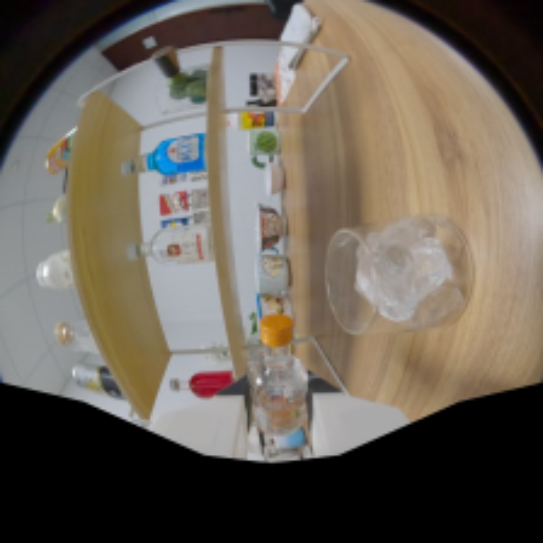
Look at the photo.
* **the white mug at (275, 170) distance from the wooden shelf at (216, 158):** 43 centimetres
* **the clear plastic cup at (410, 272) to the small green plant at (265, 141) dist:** 59 centimetres
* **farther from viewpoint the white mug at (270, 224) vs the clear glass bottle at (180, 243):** the white mug
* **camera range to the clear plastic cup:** 9 centimetres
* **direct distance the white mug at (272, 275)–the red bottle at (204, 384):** 40 centimetres
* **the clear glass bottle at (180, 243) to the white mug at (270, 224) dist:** 40 centimetres
